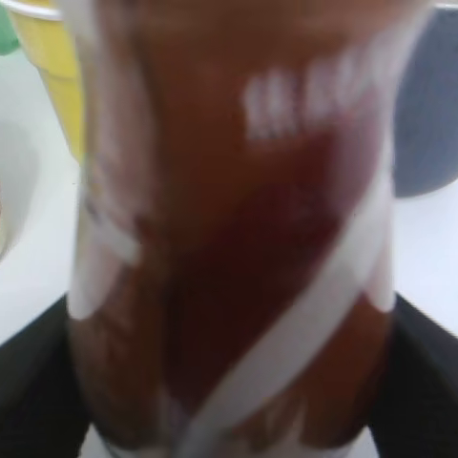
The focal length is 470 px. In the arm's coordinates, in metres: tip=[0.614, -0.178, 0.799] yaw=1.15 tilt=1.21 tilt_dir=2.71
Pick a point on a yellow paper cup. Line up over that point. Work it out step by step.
Yellow paper cup: pixel (44, 37)
Spot straight below the gripper: (225, 372)
Offset right in the picture ≈ -0.061 m
Offset up in the picture ≈ 0.085 m
Picture right, in the arm's axes = (cos(yaw), sin(yaw)) = (cos(1.15), sin(1.15)) = (0.408, 0.913)
Picture up, in the arm's axes = (-sin(yaw), cos(yaw)) = (-0.913, 0.408)
Move = offset right × picture right + offset up × picture up = -0.061 × (0.408, 0.913) + 0.085 × (-0.913, 0.408) = (-0.102, -0.021) m
New position = tip + move = (0.614, -0.178) + (-0.102, -0.021) = (0.512, -0.199) m
Distance to move = √((-0.102)² + (-0.021)²) = 0.104 m
Lined up before the move (within 0.02 m)? 0.104 ≥ 0.02, so no
